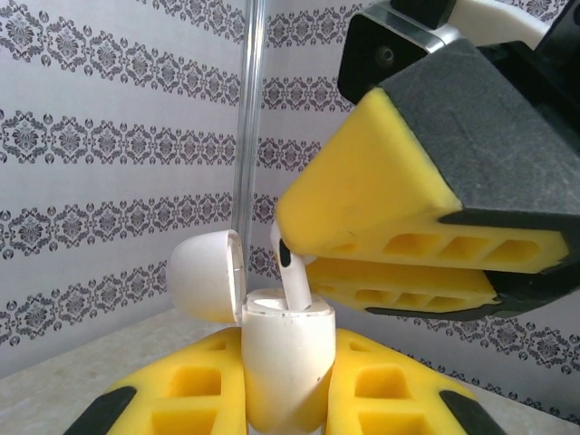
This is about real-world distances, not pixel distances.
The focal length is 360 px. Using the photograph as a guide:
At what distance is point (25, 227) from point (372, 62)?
21.63 inches

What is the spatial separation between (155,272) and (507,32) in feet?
2.303

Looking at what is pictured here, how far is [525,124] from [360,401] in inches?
2.60

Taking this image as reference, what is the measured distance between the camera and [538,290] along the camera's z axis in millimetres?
103

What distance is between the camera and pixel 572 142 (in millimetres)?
82

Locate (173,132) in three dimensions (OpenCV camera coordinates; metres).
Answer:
(-0.216, -0.172, 0.696)

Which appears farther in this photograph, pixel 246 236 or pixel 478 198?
pixel 246 236

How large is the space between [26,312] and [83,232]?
141mm

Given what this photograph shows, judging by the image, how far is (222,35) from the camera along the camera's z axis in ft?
2.488

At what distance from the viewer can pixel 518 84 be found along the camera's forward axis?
10.2 cm

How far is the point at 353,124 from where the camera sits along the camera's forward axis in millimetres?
80

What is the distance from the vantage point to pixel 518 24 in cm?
13.5

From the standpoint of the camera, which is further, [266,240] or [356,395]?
[266,240]

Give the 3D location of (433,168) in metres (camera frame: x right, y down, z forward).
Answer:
(0.029, -0.010, 0.069)

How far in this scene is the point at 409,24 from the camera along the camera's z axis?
13.6 cm

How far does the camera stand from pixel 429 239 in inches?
3.08

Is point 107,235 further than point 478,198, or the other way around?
point 107,235
